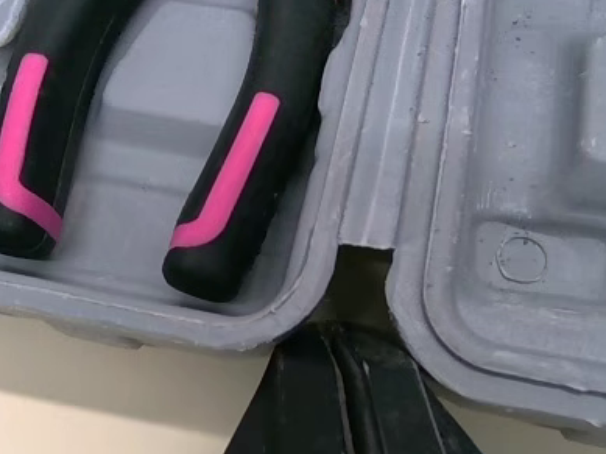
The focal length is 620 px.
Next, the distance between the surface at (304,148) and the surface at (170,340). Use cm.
3.8 centimeters
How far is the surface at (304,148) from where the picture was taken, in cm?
10.0 centimeters
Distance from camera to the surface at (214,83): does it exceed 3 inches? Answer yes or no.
yes
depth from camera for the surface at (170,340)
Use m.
0.080 meters
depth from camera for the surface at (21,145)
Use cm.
9.4 centimeters
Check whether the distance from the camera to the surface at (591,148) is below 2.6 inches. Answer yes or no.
no
